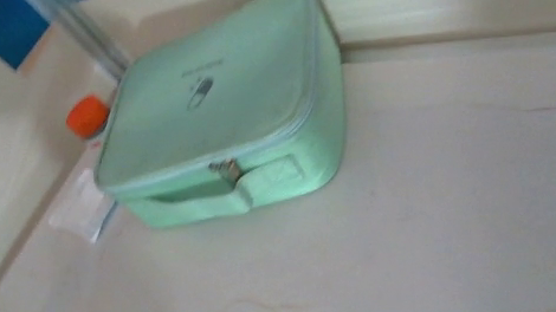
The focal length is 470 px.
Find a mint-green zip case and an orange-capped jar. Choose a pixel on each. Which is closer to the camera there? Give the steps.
Mint-green zip case: pixel (222, 131), depth ≈ 42.2 cm
Orange-capped jar: pixel (88, 117), depth ≈ 54.0 cm
Compare the depths: 42.2 < 54.0
Closer: mint-green zip case
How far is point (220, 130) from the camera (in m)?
0.42
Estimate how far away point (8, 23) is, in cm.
67.5
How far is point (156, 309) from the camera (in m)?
0.47
